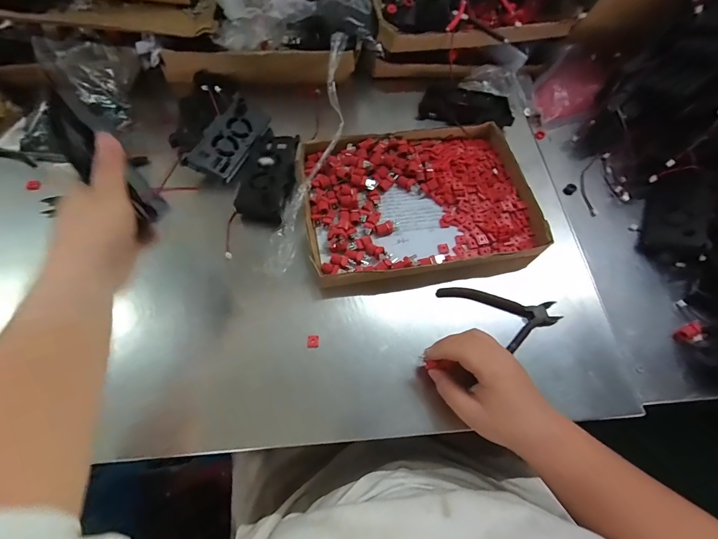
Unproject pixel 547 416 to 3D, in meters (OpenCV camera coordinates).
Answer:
(0.175, 0.137, 0.332)

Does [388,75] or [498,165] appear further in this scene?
[388,75]

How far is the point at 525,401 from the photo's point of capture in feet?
1.105

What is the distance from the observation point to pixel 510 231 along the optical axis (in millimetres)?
487

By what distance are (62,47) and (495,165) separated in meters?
0.690

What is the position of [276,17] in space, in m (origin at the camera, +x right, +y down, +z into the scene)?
(-0.126, -0.385, 0.547)

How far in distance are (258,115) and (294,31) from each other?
0.171 metres

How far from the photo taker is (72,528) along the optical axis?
0.842 ft

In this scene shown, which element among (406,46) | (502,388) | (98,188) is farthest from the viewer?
(406,46)

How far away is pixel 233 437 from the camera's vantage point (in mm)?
555

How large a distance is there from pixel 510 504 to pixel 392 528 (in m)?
0.113

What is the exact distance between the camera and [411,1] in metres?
0.602

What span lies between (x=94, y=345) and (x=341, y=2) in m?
0.606

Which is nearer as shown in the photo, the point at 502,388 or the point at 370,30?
the point at 502,388

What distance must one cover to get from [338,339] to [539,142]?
477 mm

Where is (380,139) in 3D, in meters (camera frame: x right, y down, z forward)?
(0.032, -0.197, 0.543)

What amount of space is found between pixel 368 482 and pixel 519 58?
0.692 metres

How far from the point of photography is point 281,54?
1.868 feet

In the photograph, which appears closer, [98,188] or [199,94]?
[98,188]

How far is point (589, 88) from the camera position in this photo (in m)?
0.677

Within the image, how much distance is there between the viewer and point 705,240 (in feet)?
1.511

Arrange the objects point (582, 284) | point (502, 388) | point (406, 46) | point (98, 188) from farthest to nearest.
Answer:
point (406, 46) → point (582, 284) → point (502, 388) → point (98, 188)

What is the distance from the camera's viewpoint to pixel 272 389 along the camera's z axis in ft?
1.966
